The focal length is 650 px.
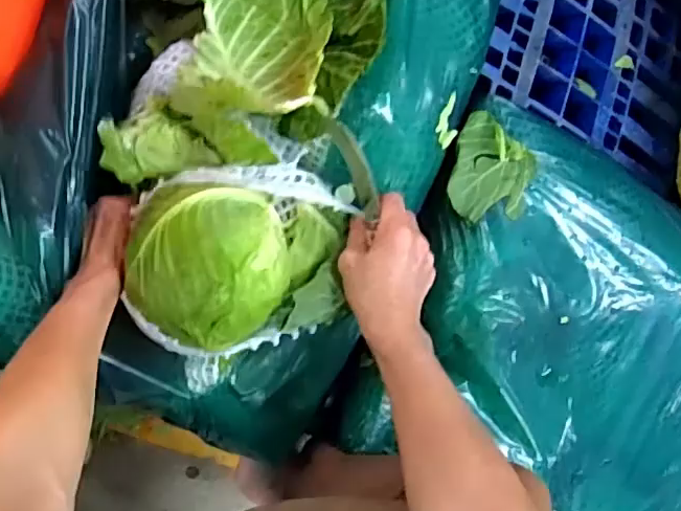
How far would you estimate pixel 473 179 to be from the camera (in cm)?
61.4

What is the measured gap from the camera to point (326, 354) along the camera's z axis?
0.580m

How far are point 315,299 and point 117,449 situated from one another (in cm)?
44.4

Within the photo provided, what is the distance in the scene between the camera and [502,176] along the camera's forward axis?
0.616 meters

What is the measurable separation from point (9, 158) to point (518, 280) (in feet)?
1.571

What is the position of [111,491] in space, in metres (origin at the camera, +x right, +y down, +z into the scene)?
(-0.304, 0.321, 0.795)

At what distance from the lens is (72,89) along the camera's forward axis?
490mm

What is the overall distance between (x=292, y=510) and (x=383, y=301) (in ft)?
0.614

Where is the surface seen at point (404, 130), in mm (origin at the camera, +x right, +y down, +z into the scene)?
(60, -111, 569)

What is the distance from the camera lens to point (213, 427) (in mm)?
561

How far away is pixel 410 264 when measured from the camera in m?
0.511

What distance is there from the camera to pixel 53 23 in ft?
1.612

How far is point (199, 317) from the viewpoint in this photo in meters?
0.467

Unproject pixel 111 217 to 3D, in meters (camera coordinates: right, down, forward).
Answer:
(-0.196, -0.035, 0.534)

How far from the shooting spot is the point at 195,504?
0.852 m
